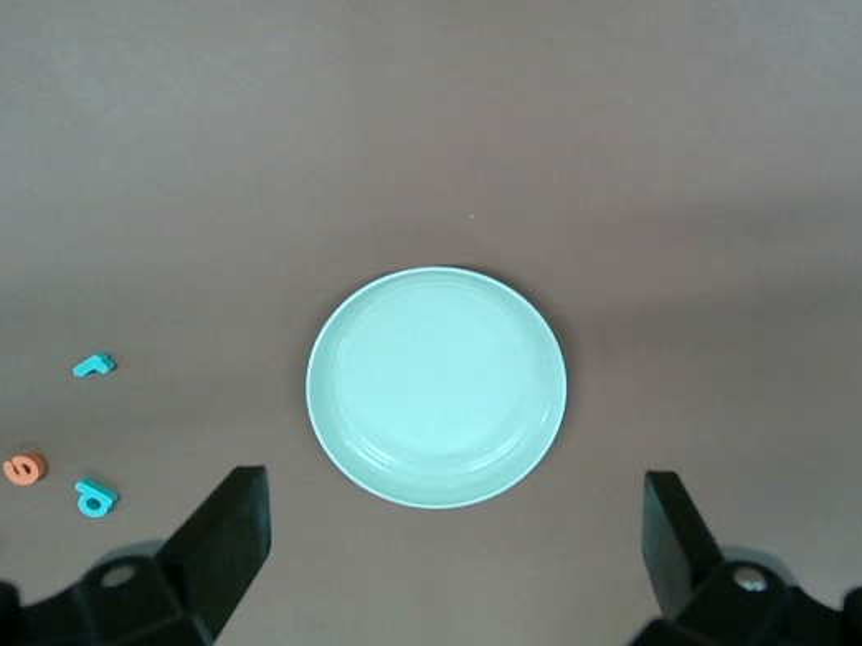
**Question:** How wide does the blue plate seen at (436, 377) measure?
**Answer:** about 197 mm

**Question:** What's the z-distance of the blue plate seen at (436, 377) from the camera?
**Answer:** about 507 mm

